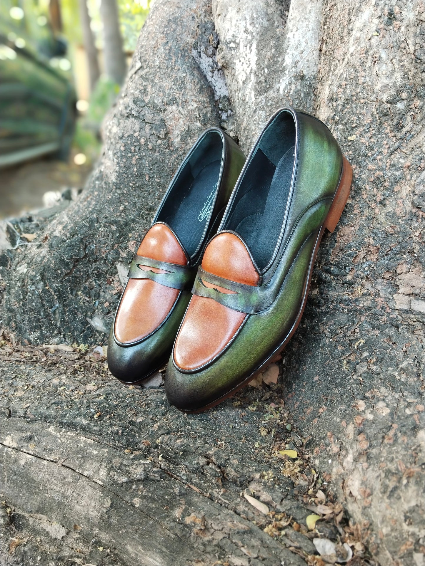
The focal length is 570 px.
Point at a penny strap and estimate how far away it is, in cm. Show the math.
Position in the image: (236, 293)
Edges: (193, 283), (271, 302)
Size in the image = sqrt((271 - 193)^2 + (302 - 283)^2) = 80 px
Actual size ≈ 6.4 cm
Distance = focal length * actual size / size in the image = 570 * 6.4 / 80 = 45.6 cm
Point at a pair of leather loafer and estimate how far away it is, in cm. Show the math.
Position in the image: (230, 260)
Edges: (166, 393), (314, 117)
Size in the image = sqrt((314 - 166)^2 + (393 - 117)^2) = 313 px
Actual size ≈ 26.4 cm
Distance = focal length * actual size / size in the image = 570 * 26.4 / 313 = 48.1 cm
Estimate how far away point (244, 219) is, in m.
0.54
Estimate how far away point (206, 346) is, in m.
0.45
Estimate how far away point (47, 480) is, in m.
0.43
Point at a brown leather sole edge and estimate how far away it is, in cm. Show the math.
Position in the image: (330, 226)
Edges: (194, 413), (351, 167)
Size in the image = sqrt((351 - 194)^2 + (413 - 167)^2) = 292 px
Actual size ≈ 24.6 cm
Distance = focal length * actual size / size in the image = 570 * 24.6 / 292 = 48.0 cm
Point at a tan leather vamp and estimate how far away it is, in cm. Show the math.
Position in the image: (209, 312)
Edges: (190, 370), (238, 238)
Size in the image = sqrt((238 - 190)^2 + (370 - 238)^2) = 140 px
Actual size ≈ 11.3 cm
Distance = focal length * actual size / size in the image = 570 * 11.3 / 140 = 46.0 cm
